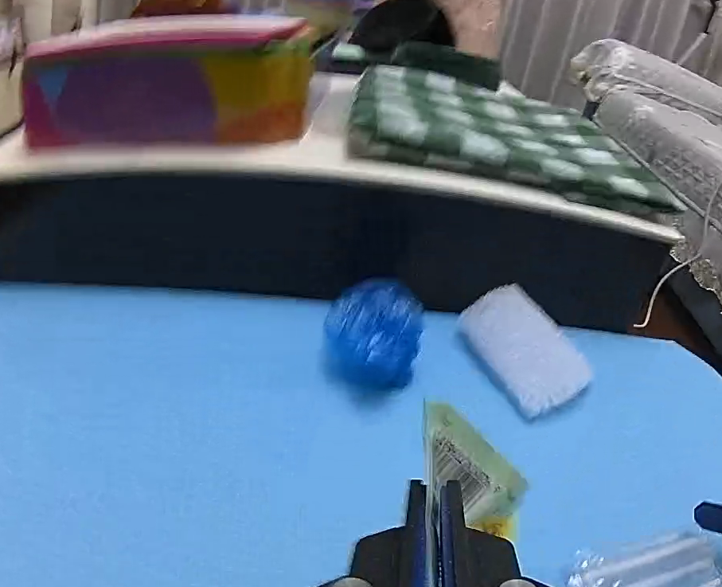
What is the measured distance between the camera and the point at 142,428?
0.821 ft

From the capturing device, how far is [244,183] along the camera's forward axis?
31.0 cm

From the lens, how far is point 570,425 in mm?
283

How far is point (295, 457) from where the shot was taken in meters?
0.247

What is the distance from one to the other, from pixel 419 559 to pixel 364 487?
159 millimetres

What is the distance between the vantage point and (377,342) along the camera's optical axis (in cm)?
27.2

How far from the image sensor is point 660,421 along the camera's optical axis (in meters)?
0.291

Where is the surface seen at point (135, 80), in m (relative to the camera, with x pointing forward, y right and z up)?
(0.298, -0.162, 0.155)

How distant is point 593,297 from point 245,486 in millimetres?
286

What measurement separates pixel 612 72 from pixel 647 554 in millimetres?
1653

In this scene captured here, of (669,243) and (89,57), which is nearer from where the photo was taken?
(89,57)

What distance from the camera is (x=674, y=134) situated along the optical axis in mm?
1031

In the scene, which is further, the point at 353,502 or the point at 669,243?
the point at 669,243

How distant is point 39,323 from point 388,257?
0.873 feet

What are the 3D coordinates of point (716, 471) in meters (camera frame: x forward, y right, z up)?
(0.255, 0.243, -0.116)

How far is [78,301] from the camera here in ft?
1.101

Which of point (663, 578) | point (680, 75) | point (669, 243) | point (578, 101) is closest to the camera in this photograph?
point (663, 578)

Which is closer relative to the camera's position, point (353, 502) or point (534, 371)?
point (353, 502)

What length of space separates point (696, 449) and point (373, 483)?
232 mm

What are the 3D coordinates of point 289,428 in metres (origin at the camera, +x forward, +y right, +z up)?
(0.262, -0.041, -0.073)

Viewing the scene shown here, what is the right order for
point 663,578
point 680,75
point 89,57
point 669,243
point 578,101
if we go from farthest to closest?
point 578,101 > point 680,75 > point 669,243 > point 89,57 > point 663,578

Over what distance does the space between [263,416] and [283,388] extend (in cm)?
2.5

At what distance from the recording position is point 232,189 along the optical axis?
311 mm
